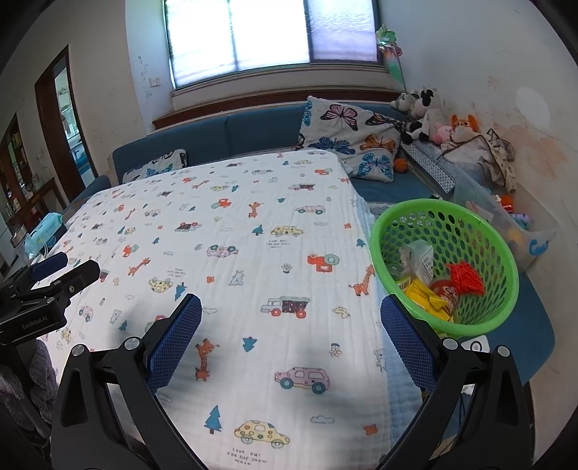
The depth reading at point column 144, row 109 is 50 in.
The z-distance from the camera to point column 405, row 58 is 41 in.
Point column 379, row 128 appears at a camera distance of 43 in.
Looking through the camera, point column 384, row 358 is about 7 in away.
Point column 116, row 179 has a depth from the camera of 55 in.
